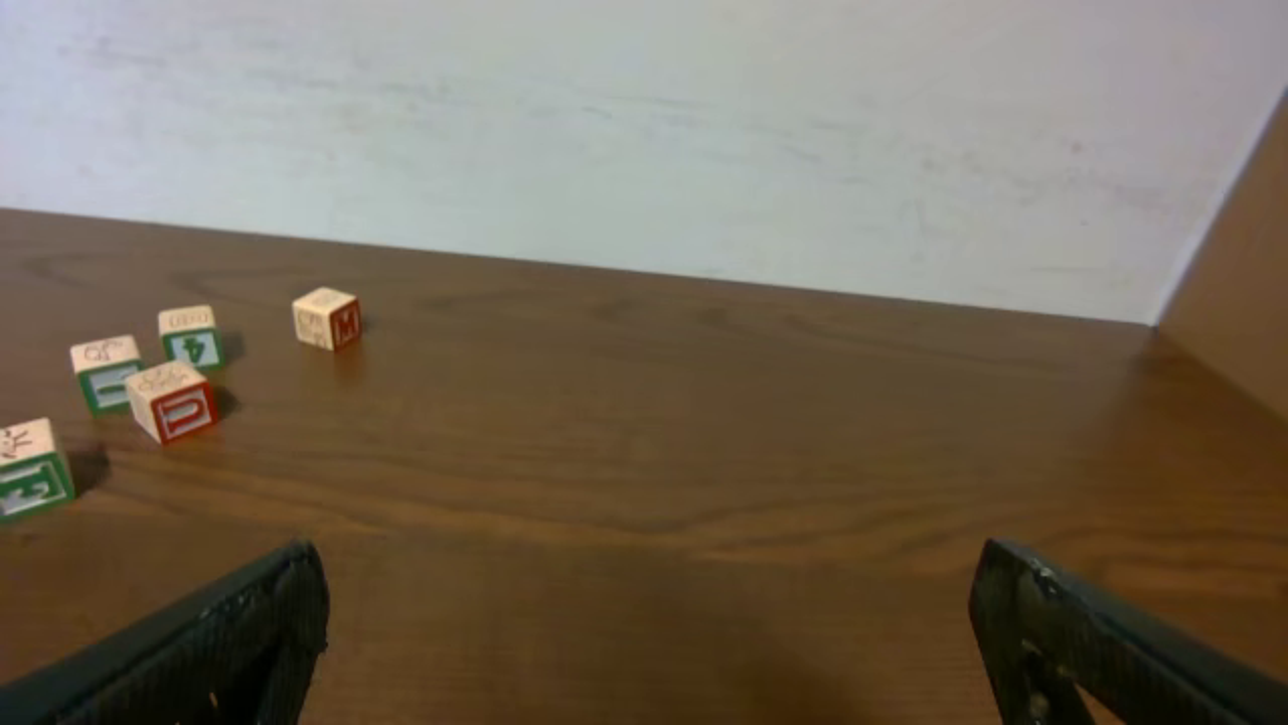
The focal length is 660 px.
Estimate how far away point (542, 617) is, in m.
0.283
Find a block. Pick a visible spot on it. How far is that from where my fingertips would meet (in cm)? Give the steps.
Where the fingertips would meet: at (636, 599), depth ≈ 9.5 cm
Block: at (105, 361), depth ≈ 36.1 cm
Ahead = object depth − fingertip depth = 36.1 − 9.5 = 26.6 cm
Right of the fingertips ≈ -29.7 cm
Down from the fingertips ≈ -3.4 cm
Total distance = √(ahead² + right² + down²) = √(26.6² + (-29.7)² + (-3.4)²) = 40.0 cm
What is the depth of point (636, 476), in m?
0.371
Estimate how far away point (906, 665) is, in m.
0.284
